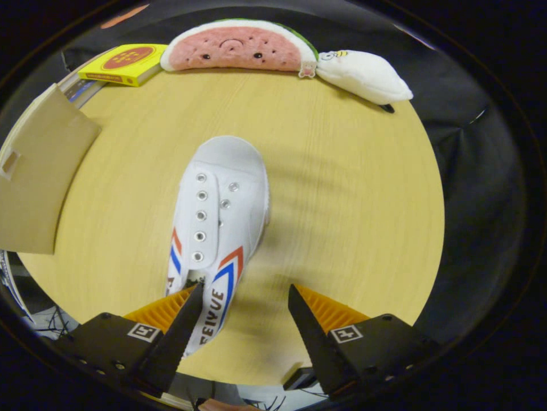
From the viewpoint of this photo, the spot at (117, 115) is 217 mm away.
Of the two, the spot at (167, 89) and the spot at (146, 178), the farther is the spot at (167, 89).
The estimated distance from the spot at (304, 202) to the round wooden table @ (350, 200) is 64 mm.
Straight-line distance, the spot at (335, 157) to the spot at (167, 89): 350 mm.
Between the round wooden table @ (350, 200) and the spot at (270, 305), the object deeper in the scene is the round wooden table @ (350, 200).
